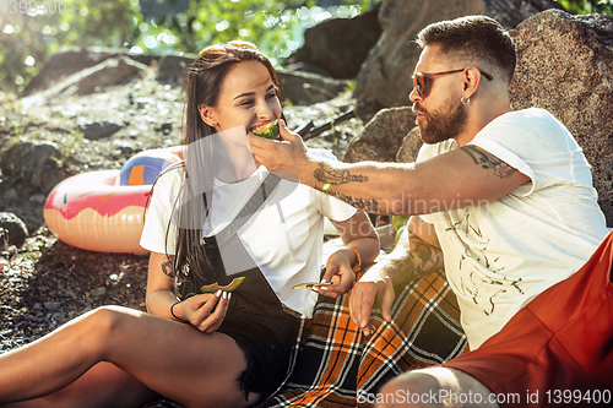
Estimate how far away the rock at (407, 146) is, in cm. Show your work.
Opposite edges: (417, 126), (401, 162)
Real size ≈ 33.9 cm
Apparent size = √((417 − 401)² + (162 − 126)²) = 39 px
Focal length ≈ 510 px
Distance from the camera = focal length × real size / apparent size = 510 × 33.9 / 39 = 443.3 cm
